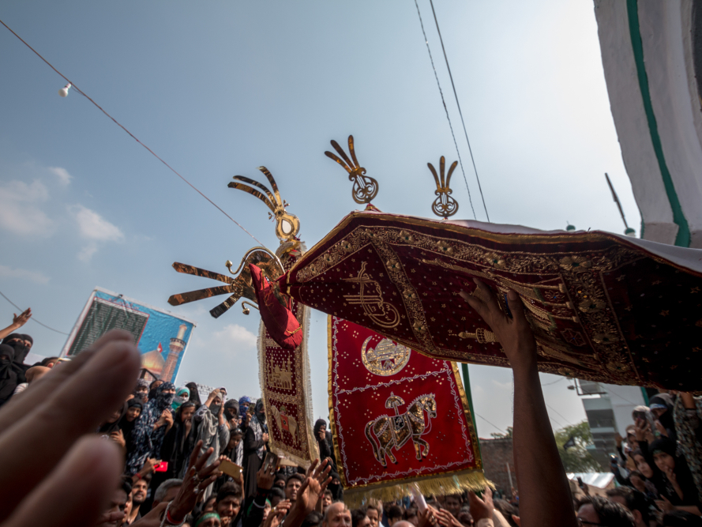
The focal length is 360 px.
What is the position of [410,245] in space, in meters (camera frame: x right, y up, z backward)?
(0.32, 0.10, -1.89)

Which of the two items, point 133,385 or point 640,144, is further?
point 640,144

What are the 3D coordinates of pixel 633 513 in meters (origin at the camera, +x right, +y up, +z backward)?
(2.87, -2.53, -3.53)

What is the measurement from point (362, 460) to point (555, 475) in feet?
10.4

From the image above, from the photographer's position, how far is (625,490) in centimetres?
377

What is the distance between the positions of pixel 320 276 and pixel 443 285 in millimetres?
803

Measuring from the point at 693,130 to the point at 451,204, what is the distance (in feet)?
7.96

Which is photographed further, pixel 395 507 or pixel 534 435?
pixel 395 507

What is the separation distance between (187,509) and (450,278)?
7.67ft

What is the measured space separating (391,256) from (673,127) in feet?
11.5

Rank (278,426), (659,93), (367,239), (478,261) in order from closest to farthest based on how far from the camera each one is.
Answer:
1. (478,261)
2. (367,239)
3. (659,93)
4. (278,426)

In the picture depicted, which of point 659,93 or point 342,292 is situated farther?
point 659,93

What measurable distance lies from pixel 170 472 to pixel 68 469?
5352mm

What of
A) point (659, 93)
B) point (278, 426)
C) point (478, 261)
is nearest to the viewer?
point (478, 261)

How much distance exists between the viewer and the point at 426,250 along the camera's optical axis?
1.86 meters

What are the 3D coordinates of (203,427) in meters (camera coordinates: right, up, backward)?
(-2.06, -2.31, -5.12)

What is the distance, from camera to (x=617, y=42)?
12.8 ft

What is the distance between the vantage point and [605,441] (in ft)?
93.0

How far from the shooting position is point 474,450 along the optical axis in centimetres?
375

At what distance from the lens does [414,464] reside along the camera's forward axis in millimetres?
3853

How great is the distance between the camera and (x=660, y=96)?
3529 millimetres

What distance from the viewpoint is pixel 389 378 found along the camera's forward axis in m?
4.31

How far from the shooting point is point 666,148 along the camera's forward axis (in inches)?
140
